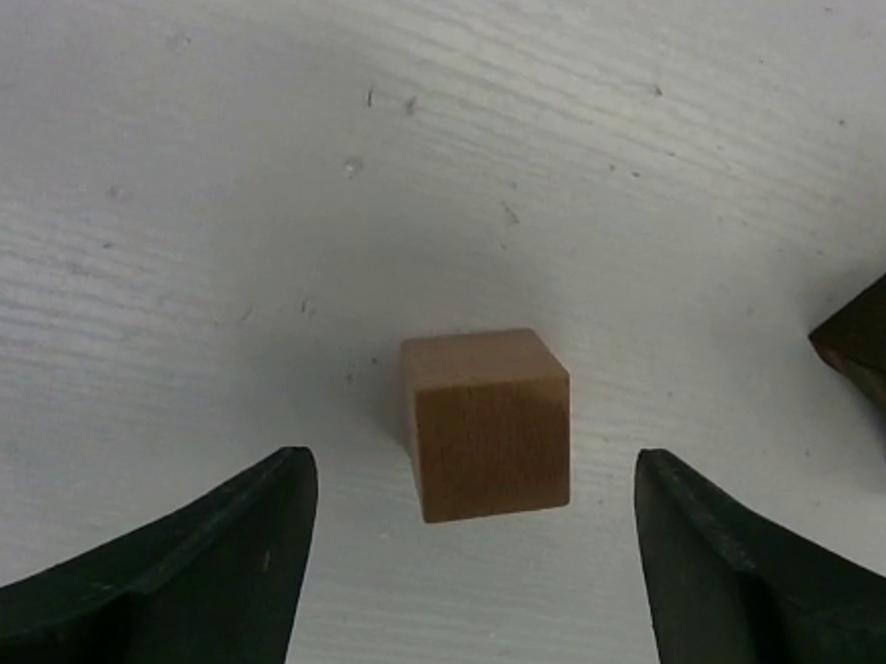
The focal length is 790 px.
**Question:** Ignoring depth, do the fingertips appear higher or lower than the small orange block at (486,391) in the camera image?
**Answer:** Lower.

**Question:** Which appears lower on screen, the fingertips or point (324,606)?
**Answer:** Point (324,606).

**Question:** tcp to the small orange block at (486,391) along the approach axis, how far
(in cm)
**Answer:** 1.6 cm.

